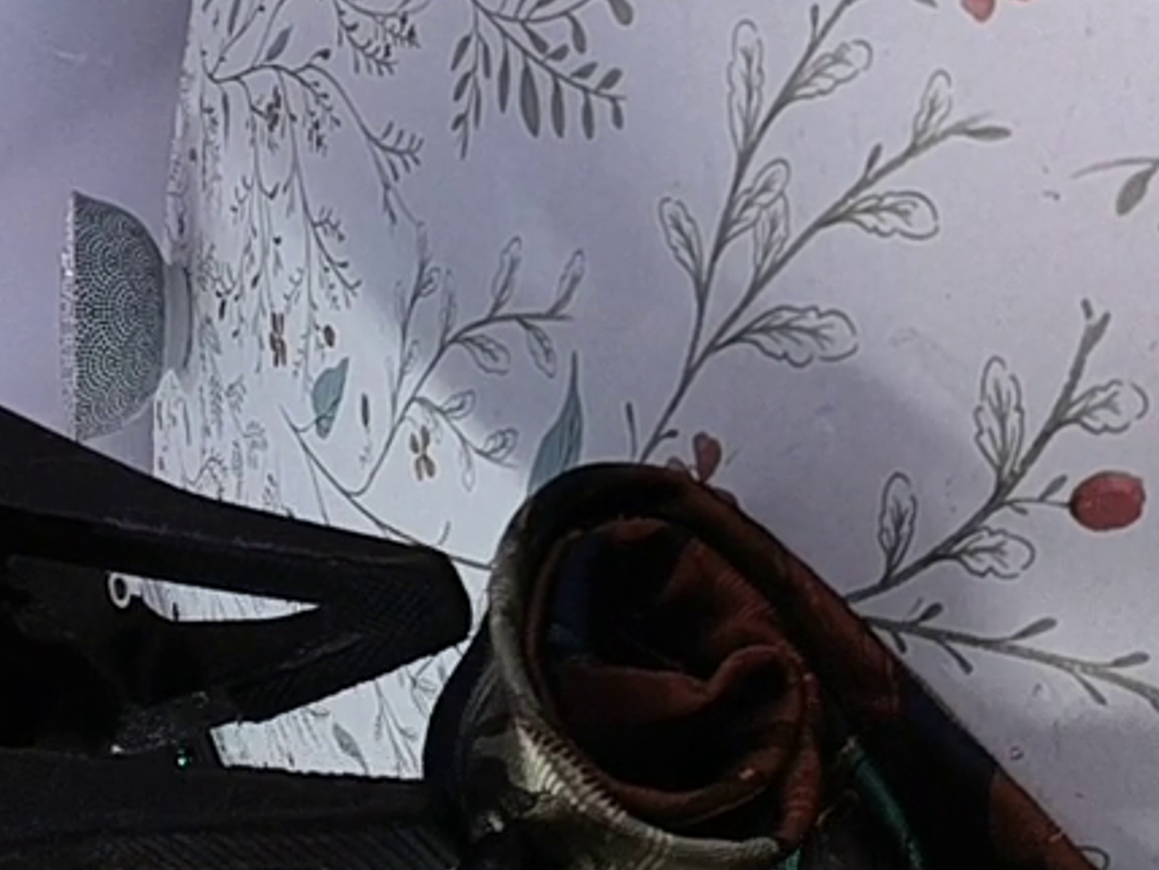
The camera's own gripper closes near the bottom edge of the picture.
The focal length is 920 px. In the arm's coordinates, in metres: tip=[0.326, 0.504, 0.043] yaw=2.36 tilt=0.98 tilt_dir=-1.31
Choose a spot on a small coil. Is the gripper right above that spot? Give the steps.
Small coil: at (674, 733)
Spot straight below the gripper: (662, 859)
Error right in the image ~ 0.002 m
Error up in the image ~ 0.016 m
Image right, in the arm's axes = (cos(yaw), sin(yaw)) = (cos(2.36), sin(2.36)) = (-0.710, 0.704)
Image up, in the arm's axes = (-sin(yaw), cos(yaw)) = (-0.704, -0.710)
Move = error right * image right + error up * image up = 0.002 * (-0.710, 0.704) + 0.016 * (-0.704, -0.710) = (-0.013, -0.010) m
Goal = tip + move = (0.326, 0.504) + (-0.013, -0.010) = (0.313, 0.494) m
Distance to move = sqrt((-0.013)**2 + (-0.010)**2) = 0.016 m
Lined up (within 0.02 m)? 0.016 < 0.02, so yes
